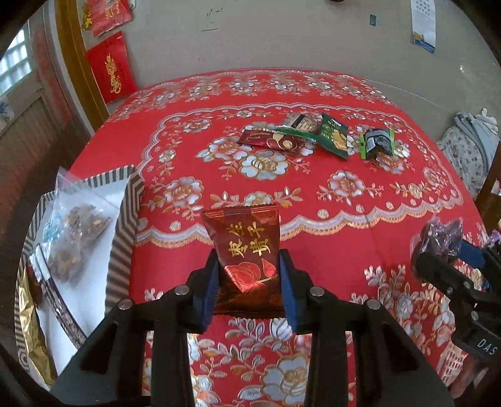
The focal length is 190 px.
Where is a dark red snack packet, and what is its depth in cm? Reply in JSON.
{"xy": [274, 140], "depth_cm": 24.5}
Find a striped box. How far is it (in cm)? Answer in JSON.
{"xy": [122, 245], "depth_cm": 15.1}
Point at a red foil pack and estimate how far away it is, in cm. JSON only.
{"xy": [244, 235], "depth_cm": 11.7}
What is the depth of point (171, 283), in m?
0.153
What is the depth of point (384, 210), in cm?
18.7
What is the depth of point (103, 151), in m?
0.288
